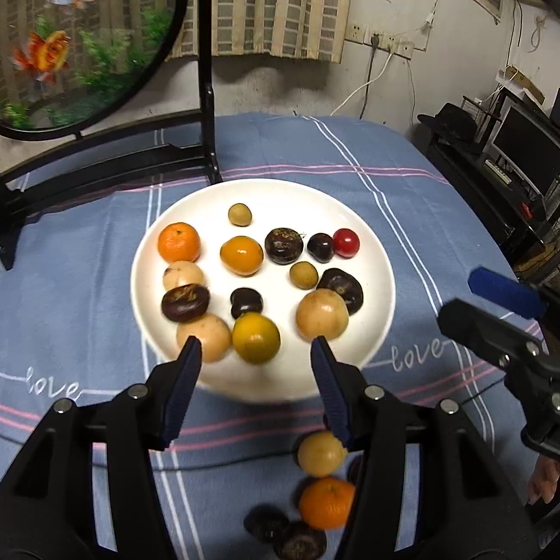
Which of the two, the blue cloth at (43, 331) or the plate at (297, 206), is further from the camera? Looks like the plate.
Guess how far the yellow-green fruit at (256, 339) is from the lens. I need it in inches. Looks like 7.7 in.
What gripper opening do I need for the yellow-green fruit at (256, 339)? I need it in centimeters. 4.1 cm, roughly.
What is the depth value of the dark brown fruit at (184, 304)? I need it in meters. Approximately 0.189 m.
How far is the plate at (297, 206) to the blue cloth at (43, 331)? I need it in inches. About 13.0 in apart.
